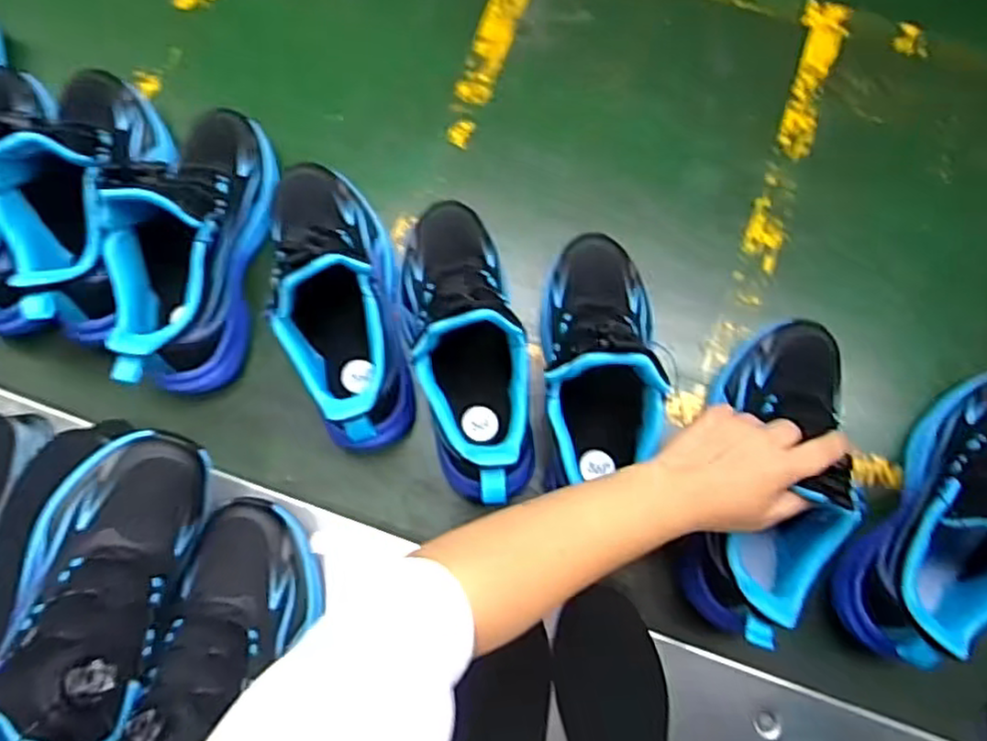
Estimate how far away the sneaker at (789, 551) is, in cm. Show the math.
Opposite edges: (814, 320), (752, 645)
Actual size across the view ≈ 24.1 cm
Size in pixels = √((814 - 752)² + (645 - 320)²) = 331 px
Focal length ≈ 700 px
Depth = focal length · actual size / size in pixels = 700 · 24.1 / 331 = 51.0 cm
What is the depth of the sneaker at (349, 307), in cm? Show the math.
Opposite edges: (315, 163), (358, 452)
Actual size across the view ≈ 22.6 cm
Size in pixels = √((358 - 315)² + (452 - 163)²) = 292 px
Depth = focal length · actual size / size in pixels = 700 · 22.6 / 292 = 54.2 cm
